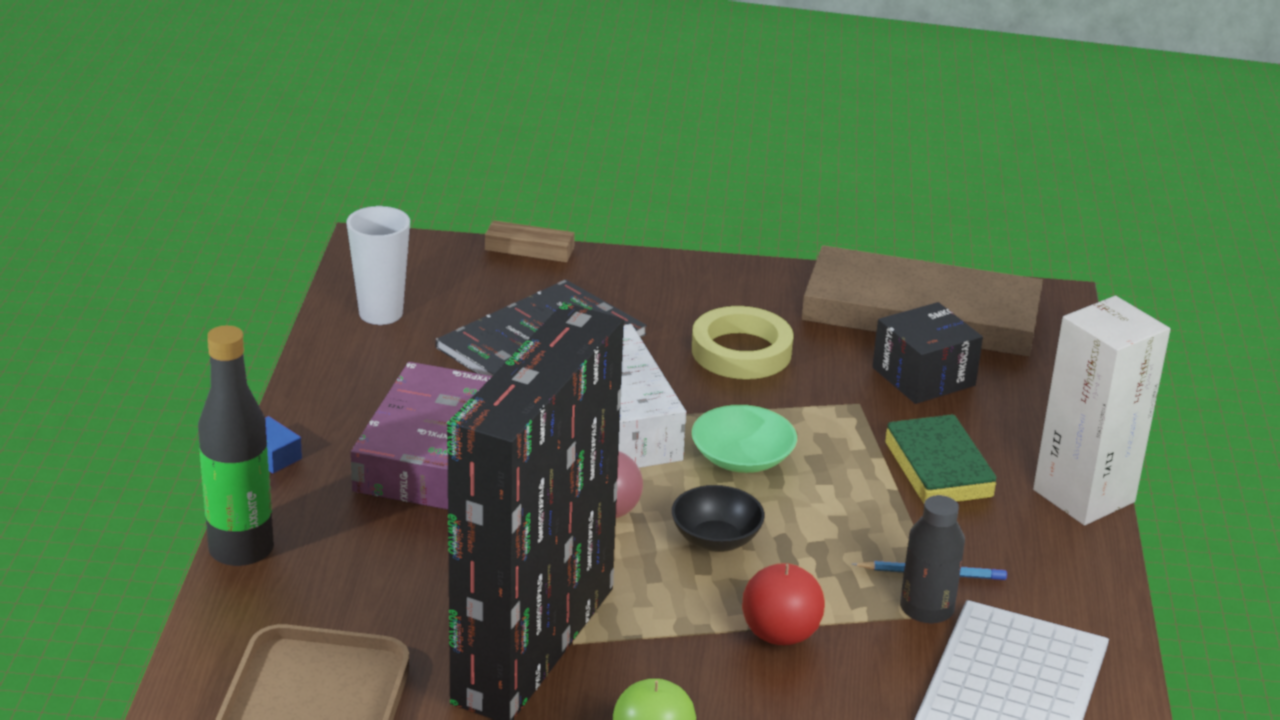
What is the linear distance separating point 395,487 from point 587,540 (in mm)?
271

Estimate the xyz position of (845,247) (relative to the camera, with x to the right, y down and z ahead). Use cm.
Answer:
(37.6, -20.6, 394.2)

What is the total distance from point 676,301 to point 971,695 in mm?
703

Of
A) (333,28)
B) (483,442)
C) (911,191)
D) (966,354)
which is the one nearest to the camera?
(483,442)

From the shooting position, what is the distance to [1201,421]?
3507mm

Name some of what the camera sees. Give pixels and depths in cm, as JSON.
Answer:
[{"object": "bottle", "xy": [933, 562], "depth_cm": 190.5}, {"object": "box", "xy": [927, 352], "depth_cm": 221.3}]

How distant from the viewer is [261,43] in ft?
15.025

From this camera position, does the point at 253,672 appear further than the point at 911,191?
No

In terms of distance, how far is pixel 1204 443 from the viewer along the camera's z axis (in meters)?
3.454

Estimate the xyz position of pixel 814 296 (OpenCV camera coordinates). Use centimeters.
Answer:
(19.1, -6.9, 235.7)

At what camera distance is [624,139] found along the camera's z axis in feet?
14.013

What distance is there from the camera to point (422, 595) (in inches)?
76.74

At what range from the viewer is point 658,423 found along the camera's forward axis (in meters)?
2.104

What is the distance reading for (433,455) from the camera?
204.7cm

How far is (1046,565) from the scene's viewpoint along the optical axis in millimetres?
2023

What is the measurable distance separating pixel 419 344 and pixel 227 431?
432mm

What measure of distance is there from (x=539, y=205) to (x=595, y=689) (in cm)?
225.6

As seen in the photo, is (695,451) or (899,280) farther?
(899,280)
